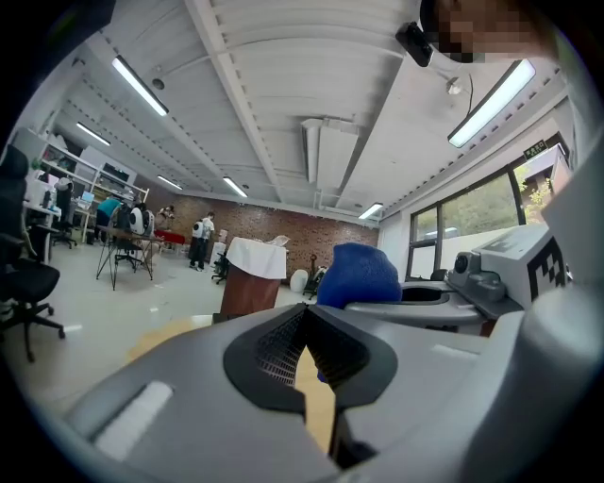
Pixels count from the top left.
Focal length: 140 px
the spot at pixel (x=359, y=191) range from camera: 135.4 in.
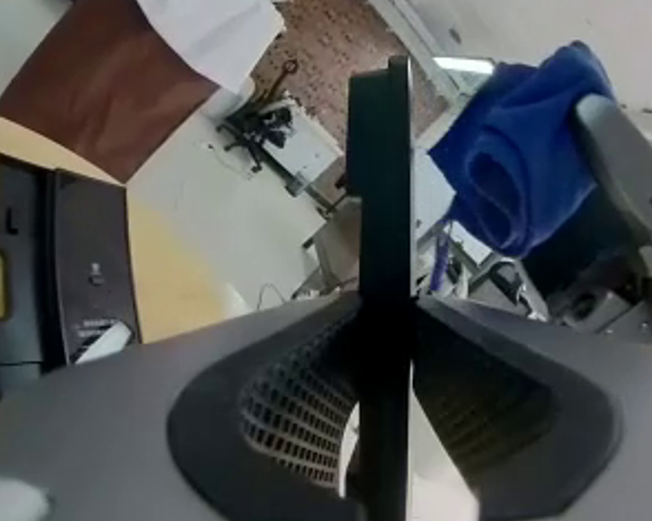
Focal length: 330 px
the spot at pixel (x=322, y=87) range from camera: 153.1 in.
